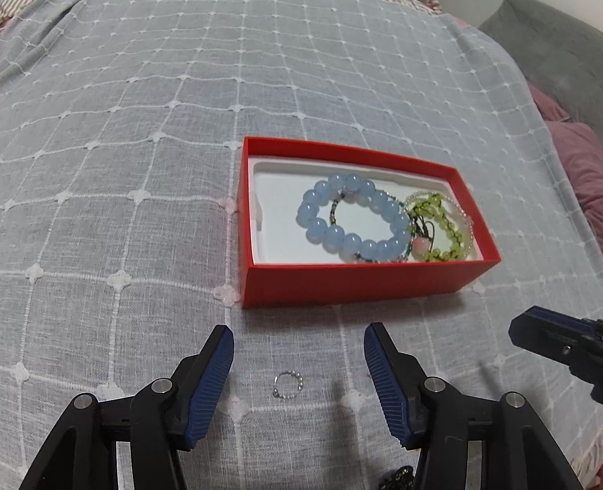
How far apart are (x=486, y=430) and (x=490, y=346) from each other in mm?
175

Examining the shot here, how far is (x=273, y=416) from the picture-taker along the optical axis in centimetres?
13.4

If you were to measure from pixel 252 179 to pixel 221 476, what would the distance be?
0.175 meters

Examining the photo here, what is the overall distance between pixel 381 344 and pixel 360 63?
1.843 feet

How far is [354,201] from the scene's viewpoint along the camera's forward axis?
7.36 inches

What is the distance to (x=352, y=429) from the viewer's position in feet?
0.456

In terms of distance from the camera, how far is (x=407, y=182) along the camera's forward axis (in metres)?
0.209

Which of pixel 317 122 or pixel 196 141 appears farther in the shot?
pixel 317 122

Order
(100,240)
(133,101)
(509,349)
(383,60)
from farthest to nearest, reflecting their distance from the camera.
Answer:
(383,60) → (133,101) → (509,349) → (100,240)

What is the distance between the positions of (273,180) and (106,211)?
0.130 m

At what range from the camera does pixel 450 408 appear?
6.2 cm

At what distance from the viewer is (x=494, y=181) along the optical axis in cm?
34.6

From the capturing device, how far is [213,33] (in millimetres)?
423

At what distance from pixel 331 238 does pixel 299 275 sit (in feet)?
0.122

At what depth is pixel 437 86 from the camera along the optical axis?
51.0 centimetres

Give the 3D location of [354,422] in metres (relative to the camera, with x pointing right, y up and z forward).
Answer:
(0.032, -0.107, 0.142)

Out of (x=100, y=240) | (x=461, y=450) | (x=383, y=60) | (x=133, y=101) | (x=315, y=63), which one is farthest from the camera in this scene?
(x=383, y=60)

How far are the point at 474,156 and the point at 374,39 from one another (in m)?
0.391

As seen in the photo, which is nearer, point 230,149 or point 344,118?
point 230,149

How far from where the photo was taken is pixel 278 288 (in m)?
0.146

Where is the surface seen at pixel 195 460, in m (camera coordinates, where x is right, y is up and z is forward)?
(-0.057, -0.114, 0.108)

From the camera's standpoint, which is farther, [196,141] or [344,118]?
[344,118]

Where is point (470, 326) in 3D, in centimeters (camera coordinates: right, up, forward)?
(14.4, -6.8, 19.9)
